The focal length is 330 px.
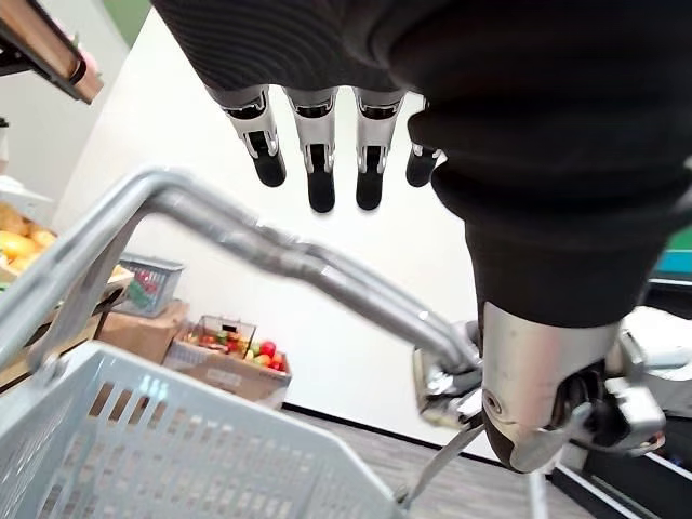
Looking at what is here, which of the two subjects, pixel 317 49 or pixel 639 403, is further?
pixel 639 403

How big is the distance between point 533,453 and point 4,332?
226 mm

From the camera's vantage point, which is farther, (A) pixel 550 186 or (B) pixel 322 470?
(B) pixel 322 470

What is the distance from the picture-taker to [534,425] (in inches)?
5.65

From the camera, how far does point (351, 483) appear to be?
0.283 meters

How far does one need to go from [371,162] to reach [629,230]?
0.138m

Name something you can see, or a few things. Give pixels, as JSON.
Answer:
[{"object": "handle", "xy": [291, 254]}]

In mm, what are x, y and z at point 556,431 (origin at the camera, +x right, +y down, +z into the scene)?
(89, 72, 145)

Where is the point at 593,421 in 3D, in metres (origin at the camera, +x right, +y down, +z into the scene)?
(0.132, 0.084, 0.182)

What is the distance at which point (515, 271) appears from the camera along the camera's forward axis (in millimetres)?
95

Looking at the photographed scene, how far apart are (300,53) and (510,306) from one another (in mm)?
94

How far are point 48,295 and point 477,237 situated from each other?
16.4 cm

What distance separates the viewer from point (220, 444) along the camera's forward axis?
0.918 ft

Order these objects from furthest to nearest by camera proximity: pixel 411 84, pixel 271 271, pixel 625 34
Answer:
1. pixel 271 271
2. pixel 411 84
3. pixel 625 34

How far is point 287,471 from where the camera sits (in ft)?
0.975

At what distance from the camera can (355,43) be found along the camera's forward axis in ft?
0.208

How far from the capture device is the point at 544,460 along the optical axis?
0.530 feet

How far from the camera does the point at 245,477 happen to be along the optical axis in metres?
0.288
